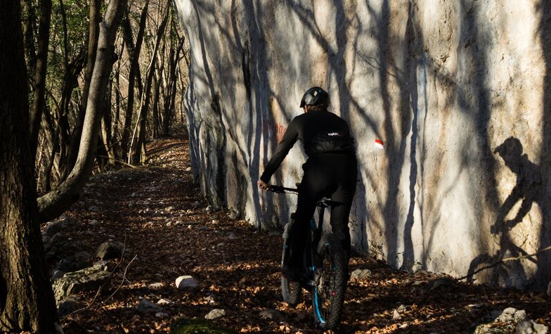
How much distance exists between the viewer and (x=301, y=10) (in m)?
9.87

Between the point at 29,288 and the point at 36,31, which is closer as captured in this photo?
the point at 29,288

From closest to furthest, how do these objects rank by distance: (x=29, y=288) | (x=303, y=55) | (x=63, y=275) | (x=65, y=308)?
1. (x=29, y=288)
2. (x=65, y=308)
3. (x=63, y=275)
4. (x=303, y=55)

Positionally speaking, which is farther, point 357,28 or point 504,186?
point 357,28

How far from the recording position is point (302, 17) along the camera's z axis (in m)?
9.87

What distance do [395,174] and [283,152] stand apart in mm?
2472

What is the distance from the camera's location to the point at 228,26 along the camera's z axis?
1312cm

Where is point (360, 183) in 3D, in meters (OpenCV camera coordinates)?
(1.13, 0.21, 8.50)

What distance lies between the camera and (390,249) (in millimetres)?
7831

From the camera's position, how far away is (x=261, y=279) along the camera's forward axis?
24.6 ft

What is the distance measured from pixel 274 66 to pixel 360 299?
5545 mm

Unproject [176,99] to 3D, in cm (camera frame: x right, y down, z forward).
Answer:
(-876, -598, 5520)

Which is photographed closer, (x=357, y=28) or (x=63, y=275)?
(x=63, y=275)

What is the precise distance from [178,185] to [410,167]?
12409mm

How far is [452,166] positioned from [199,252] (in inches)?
166

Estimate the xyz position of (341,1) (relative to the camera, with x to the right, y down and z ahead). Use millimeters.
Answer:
(899, -2275, 8707)

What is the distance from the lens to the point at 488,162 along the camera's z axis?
6.24 metres

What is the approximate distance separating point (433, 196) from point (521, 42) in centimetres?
191

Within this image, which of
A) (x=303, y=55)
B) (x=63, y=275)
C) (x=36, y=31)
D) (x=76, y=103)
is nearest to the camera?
(x=63, y=275)

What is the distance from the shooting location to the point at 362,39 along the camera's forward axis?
27.1 feet

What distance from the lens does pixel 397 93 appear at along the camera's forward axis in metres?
7.62

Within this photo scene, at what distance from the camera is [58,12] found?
17.1m

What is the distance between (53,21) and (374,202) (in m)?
12.6
